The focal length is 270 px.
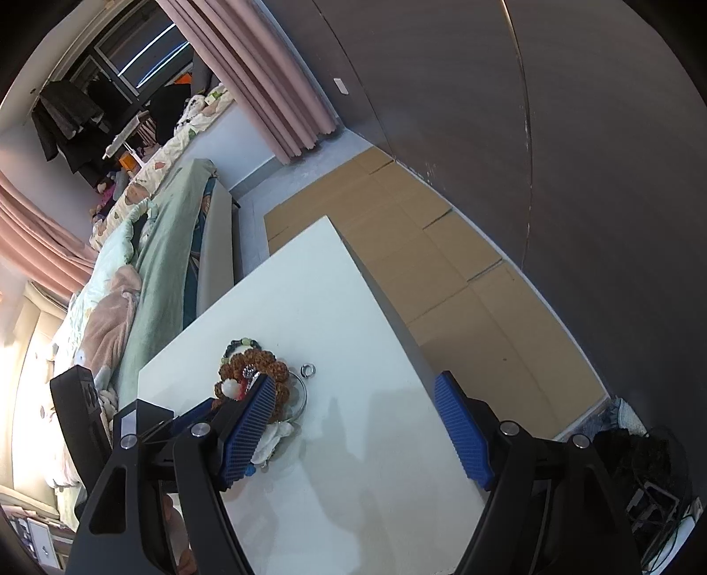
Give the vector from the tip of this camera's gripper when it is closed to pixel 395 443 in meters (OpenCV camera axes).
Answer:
(0.028, 0.060, 0.038)

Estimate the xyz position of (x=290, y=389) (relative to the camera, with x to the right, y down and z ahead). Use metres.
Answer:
(-0.055, 0.077, 0.228)

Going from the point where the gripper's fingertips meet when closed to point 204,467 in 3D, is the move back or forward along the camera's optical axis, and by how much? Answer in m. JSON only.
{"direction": "back", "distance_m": 0.072}

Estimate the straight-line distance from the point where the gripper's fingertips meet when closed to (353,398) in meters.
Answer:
0.078

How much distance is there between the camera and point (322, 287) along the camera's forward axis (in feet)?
0.874

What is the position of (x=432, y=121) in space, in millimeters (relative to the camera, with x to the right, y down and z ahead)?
(209, -475, 575)

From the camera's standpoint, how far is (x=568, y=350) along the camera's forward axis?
0.475 m

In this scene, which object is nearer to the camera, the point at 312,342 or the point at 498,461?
the point at 498,461

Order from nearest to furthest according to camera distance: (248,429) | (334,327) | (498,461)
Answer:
1. (498,461)
2. (248,429)
3. (334,327)

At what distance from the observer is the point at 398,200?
946 millimetres

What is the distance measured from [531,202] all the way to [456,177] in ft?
0.986

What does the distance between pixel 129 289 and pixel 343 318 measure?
681mm

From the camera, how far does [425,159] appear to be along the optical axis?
0.793 m

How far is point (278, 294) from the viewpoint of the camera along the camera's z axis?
293 millimetres

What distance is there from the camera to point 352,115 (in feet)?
3.863

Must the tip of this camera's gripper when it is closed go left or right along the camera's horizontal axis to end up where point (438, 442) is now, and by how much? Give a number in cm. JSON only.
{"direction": "right", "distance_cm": 5.5}

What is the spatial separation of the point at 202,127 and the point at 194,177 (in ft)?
1.461

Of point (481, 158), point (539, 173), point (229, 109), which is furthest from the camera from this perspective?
point (229, 109)

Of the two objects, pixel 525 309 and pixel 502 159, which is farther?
pixel 525 309

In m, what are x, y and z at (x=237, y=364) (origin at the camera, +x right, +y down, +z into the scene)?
(-0.105, 0.055, 0.226)

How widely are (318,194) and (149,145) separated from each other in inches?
71.65

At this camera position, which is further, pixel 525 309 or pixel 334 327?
pixel 525 309

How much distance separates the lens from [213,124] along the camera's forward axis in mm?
1206

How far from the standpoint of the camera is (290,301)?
0.914ft

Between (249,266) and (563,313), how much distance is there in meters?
1.187

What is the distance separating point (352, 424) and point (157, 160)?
1.856 meters

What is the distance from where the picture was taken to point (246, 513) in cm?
18.2
